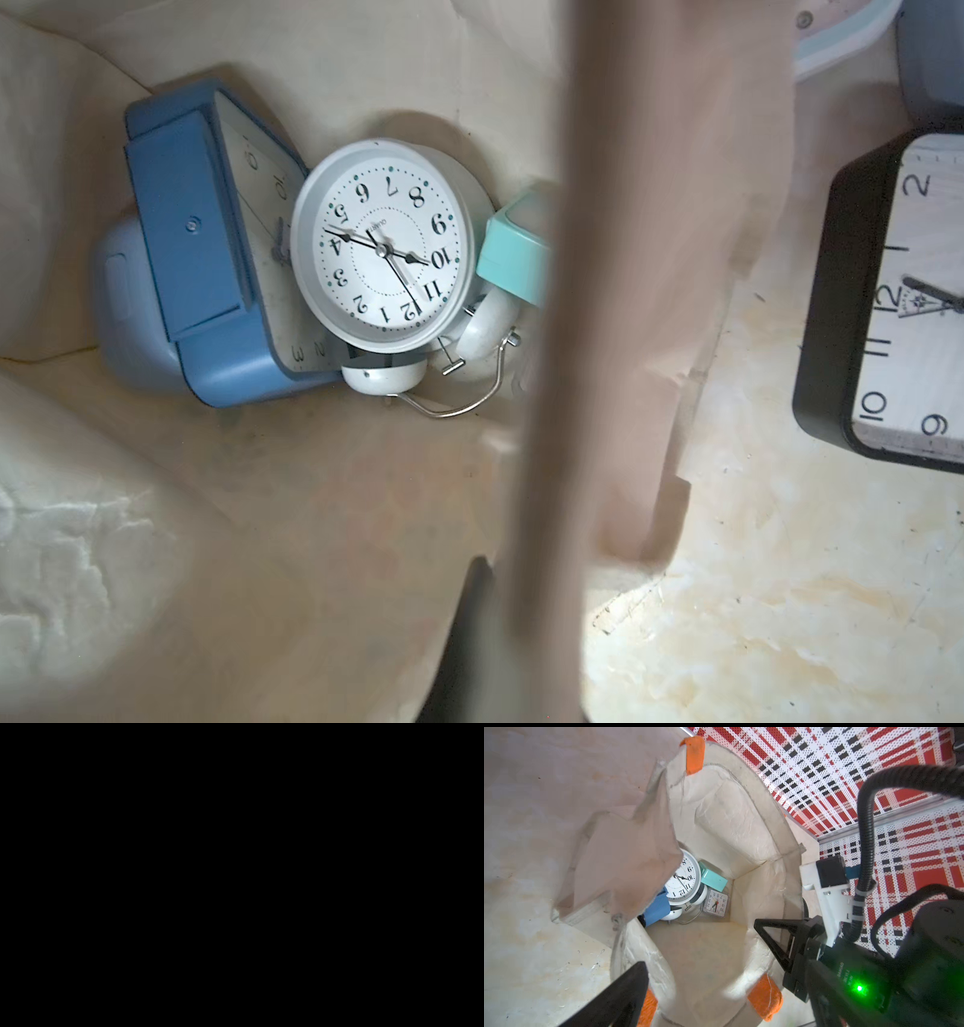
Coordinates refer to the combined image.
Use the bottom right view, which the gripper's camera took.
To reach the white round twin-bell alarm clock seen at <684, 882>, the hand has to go left.
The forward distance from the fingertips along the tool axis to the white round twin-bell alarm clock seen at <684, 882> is 23 centimetres.
